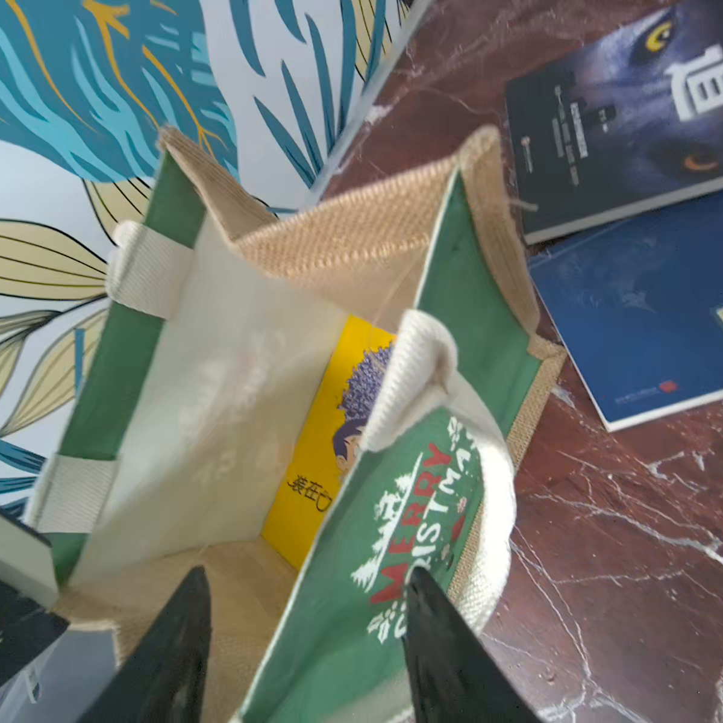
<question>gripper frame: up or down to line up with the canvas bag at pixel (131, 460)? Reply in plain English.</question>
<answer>In the gripper frame, the vertical direction toward the canvas bag at pixel (131, 460) is down.</answer>
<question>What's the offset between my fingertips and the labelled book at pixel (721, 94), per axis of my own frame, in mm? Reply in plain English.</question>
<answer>The move is 267 mm to the right, 112 mm up and 244 mm forward.</answer>
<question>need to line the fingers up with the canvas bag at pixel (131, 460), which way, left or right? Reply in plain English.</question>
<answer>Should be left.</answer>
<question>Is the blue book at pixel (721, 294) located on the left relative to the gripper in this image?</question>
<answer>no</answer>
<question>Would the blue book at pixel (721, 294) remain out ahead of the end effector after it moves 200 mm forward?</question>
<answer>no</answer>
